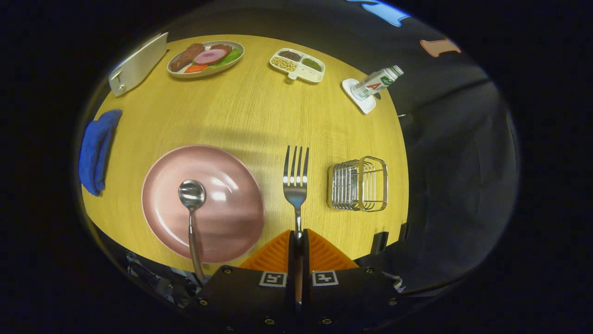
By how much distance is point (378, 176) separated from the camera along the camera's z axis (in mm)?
400

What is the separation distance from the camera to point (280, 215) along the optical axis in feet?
0.857

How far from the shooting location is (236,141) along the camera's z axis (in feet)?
0.812

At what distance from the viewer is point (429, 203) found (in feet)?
2.137

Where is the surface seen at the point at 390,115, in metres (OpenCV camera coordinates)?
(0.380, -0.281, 0.520)

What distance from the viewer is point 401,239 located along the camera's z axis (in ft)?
1.436

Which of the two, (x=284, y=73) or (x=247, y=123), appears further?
(x=284, y=73)

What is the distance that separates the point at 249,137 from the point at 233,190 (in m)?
0.113

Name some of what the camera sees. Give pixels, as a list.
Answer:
- fork (296, 181)
- wire holder (358, 184)

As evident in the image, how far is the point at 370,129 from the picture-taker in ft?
1.386

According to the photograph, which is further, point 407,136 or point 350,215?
point 407,136

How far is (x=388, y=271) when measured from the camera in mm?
859

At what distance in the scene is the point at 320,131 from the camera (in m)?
0.330

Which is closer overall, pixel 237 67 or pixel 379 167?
pixel 237 67

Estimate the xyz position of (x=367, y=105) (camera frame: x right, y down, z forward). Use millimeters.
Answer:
(223, -259, 427)

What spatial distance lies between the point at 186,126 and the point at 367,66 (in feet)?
2.370

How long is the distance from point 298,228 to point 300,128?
0.798ft

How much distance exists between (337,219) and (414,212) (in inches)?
31.23
